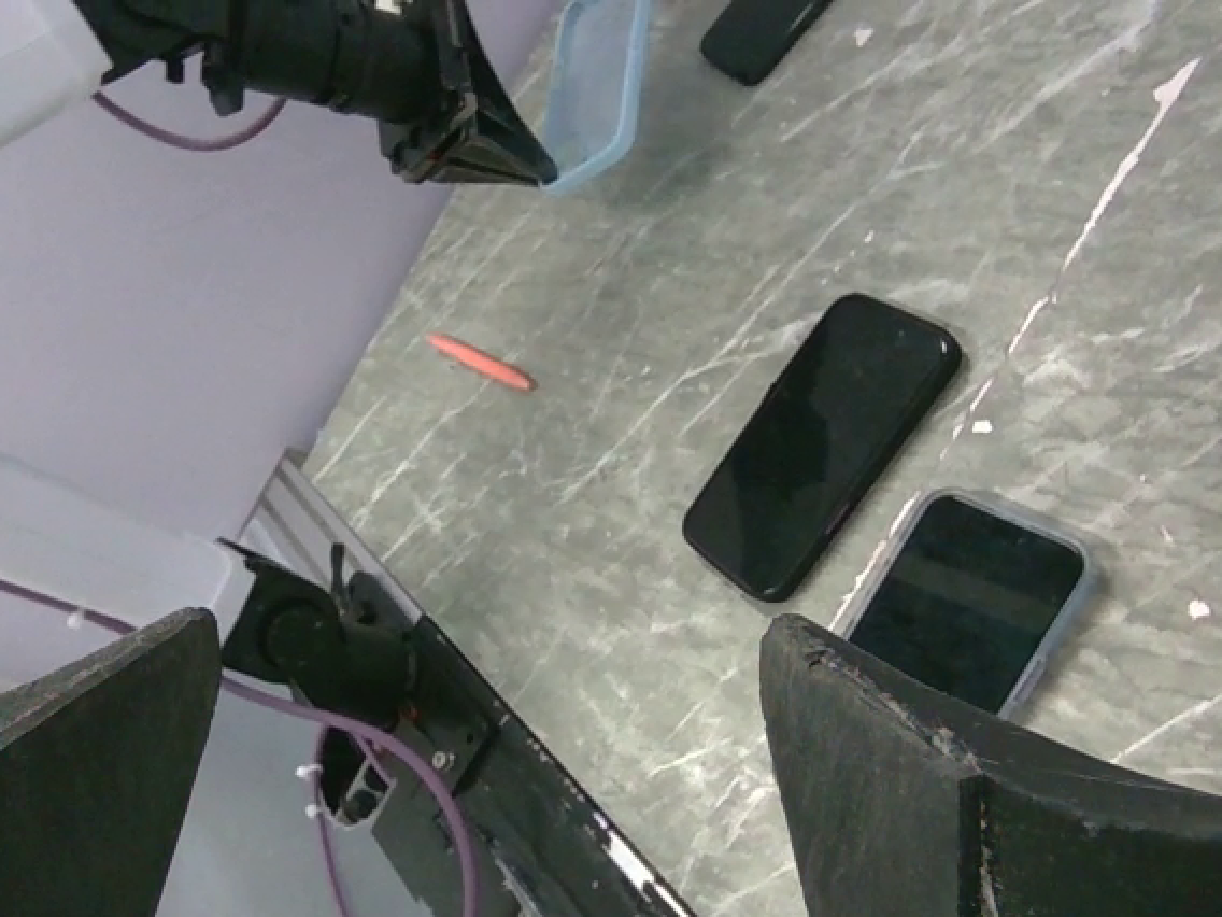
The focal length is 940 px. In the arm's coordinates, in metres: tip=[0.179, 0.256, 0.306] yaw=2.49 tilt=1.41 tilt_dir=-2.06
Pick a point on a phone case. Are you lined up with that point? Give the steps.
Phone case: pixel (992, 504)
Spot straight below the gripper: (1080, 833)
Gap right in the picture ≈ -0.001 m
Gap up in the picture ≈ 0.133 m
Picture right, in the arm's axes = (cos(yaw), sin(yaw)) = (cos(2.49), sin(2.49)) = (-0.795, 0.606)
Picture up, in the arm's axes = (-sin(yaw), cos(yaw)) = (-0.606, -0.795)
Move = gap right · picture right + gap up · picture up = -0.001 · (-0.795, 0.606) + 0.133 · (-0.606, -0.795) = (-0.080, -0.106) m
New position = tip + move = (0.179, 0.256) + (-0.080, -0.106) = (0.099, 0.150) m
Distance to move = √((-0.080)² + (-0.106)²) = 0.133 m
Lined up (within 0.02 m)? 0.133 ≥ 0.02, so no
